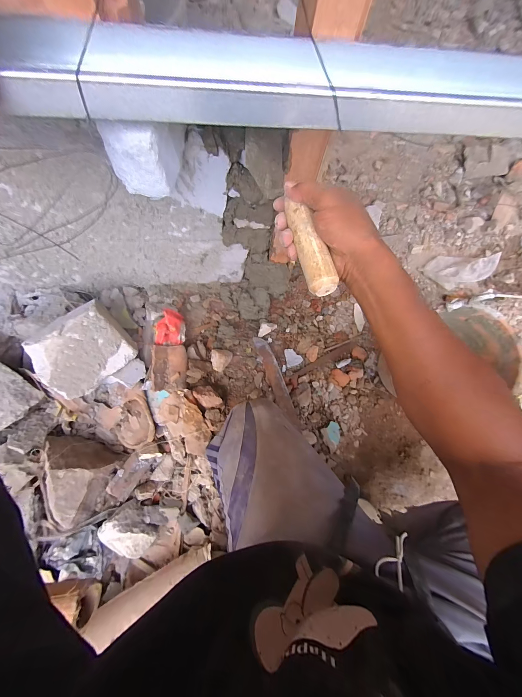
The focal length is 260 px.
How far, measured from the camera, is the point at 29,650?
137 mm

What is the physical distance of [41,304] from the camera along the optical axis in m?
0.70

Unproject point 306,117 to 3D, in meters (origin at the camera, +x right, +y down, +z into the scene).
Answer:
(0.045, -0.231, 0.265)

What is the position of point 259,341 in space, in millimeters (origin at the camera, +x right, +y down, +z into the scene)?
(-4, -19, 728)

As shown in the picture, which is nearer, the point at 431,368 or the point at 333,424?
the point at 431,368

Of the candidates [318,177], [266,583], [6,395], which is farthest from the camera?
[6,395]

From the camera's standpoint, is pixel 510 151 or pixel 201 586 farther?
pixel 510 151

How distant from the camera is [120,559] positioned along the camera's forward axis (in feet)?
2.03

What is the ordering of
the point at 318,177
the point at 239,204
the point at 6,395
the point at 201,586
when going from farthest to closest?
the point at 6,395 → the point at 239,204 → the point at 318,177 → the point at 201,586

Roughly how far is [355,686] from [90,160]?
63.6cm

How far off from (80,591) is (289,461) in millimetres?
330

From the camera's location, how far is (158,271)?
661 millimetres

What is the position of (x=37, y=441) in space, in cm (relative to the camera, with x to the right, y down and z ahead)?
(-51.4, 21.4, 61.0)

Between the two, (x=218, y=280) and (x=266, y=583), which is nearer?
(x=266, y=583)

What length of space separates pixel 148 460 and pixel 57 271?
0.51 m

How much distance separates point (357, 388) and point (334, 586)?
1.489ft

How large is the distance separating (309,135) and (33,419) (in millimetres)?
808

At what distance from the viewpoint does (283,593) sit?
0.31 metres

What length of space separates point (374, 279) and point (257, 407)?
1.139ft

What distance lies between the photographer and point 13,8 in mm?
235

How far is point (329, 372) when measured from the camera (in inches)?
28.32

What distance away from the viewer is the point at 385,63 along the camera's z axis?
0.922 feet

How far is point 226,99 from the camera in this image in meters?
0.25
